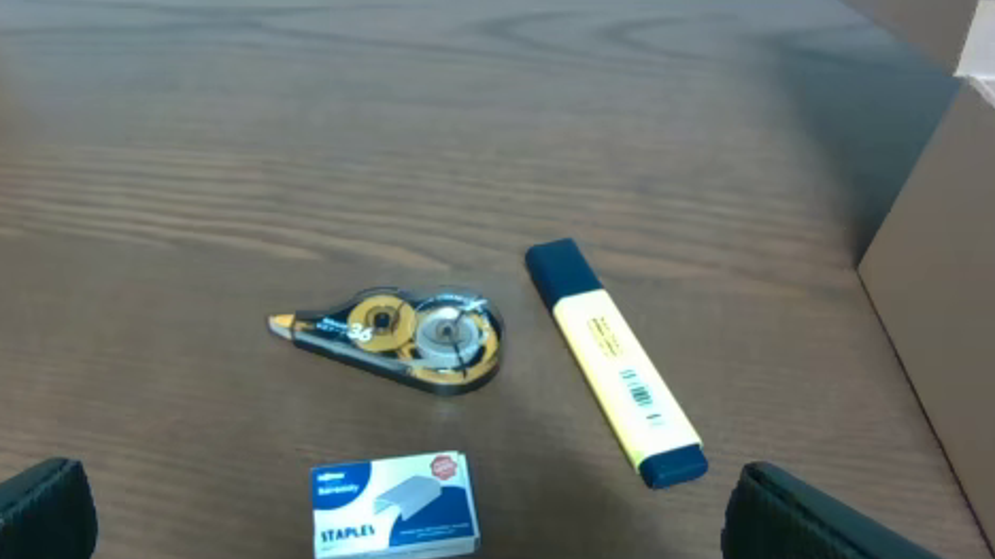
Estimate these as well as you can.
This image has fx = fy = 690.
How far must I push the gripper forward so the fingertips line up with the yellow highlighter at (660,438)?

Roughly 11.7 centimetres.

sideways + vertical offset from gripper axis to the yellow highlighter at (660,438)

Right by 9.0 centimetres, down by 9.0 centimetres.

